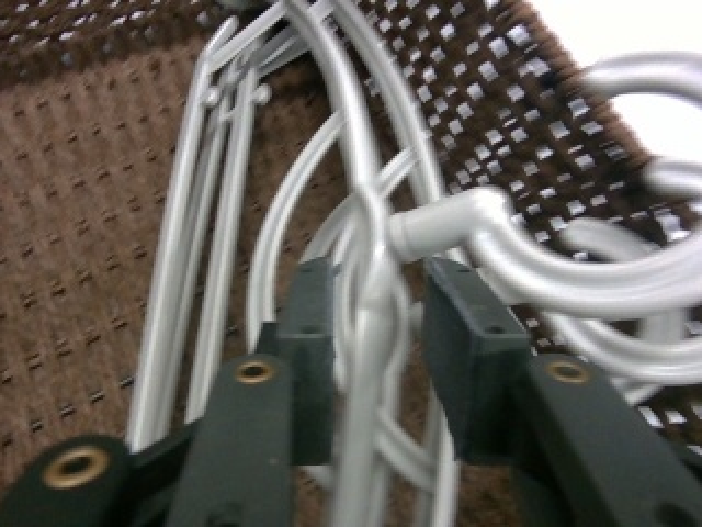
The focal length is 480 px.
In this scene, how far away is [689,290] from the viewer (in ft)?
0.312

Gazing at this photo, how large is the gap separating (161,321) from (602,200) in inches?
7.04

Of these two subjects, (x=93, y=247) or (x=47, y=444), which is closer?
(x=47, y=444)

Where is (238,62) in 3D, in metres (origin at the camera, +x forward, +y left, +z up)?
(0.251, 0.060, 0.107)

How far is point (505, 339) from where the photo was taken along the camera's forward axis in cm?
7.4

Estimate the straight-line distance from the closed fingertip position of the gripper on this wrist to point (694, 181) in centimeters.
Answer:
9.1

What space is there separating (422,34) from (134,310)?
0.572 feet

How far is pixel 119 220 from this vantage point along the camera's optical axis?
8.78 inches

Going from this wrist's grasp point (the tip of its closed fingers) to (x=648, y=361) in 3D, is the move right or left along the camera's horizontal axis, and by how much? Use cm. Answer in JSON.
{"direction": "right", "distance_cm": 6.0}

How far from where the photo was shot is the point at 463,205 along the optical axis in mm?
112

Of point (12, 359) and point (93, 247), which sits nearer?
point (12, 359)

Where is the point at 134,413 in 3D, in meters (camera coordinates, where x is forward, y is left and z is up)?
(0.192, 0.089, -0.062)

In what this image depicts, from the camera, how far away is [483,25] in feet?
0.567

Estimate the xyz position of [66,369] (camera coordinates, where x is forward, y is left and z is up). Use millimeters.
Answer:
(195, 119, -45)

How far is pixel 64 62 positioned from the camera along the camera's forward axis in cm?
24.9

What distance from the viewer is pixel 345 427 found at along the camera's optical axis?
97 millimetres

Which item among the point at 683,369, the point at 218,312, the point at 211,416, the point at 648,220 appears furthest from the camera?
the point at 218,312

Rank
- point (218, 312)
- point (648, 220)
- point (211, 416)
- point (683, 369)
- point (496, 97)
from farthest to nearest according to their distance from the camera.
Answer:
1. point (218, 312)
2. point (496, 97)
3. point (648, 220)
4. point (683, 369)
5. point (211, 416)

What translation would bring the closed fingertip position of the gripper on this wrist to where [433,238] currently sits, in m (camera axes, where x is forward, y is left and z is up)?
(0.001, -0.011, 0.012)

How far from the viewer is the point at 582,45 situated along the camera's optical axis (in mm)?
335

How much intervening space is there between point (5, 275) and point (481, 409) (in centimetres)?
21.6

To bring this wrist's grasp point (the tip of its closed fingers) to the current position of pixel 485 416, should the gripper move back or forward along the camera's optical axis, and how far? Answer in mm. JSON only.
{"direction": "back", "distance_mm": 38}

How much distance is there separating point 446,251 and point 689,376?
0.071 m

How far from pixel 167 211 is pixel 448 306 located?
175mm

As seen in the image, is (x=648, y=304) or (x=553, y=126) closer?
(x=648, y=304)

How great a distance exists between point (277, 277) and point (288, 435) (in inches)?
6.67

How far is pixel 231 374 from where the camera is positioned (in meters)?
0.070
